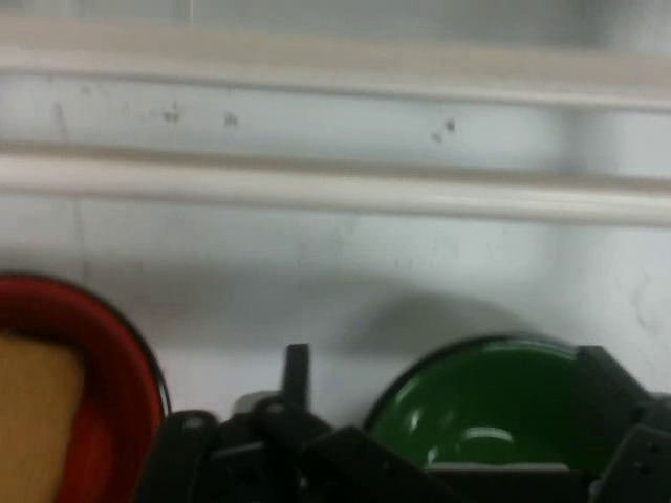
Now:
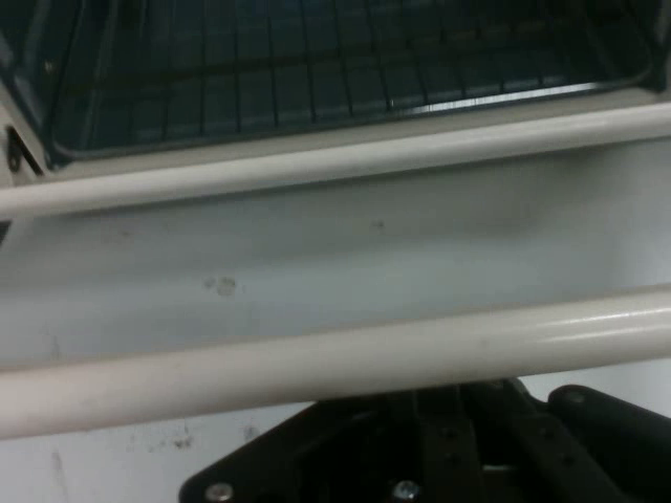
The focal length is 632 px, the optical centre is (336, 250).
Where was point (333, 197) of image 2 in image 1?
out of view
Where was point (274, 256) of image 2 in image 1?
out of view
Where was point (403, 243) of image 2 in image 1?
out of view
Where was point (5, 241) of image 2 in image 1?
out of view
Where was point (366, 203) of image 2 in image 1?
out of view
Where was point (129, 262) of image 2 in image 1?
out of view
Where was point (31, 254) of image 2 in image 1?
out of view
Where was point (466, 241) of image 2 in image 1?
out of view
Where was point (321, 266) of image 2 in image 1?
out of view
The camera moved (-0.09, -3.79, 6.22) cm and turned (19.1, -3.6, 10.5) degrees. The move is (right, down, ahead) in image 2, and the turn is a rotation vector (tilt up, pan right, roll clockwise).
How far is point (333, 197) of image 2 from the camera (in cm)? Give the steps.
In image 1: out of view, so can't triangulate
Estimated depth ≈ 41.1 cm
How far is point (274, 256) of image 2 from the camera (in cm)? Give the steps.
In image 1: out of view, so can't triangulate
Estimated depth ≈ 38.8 cm
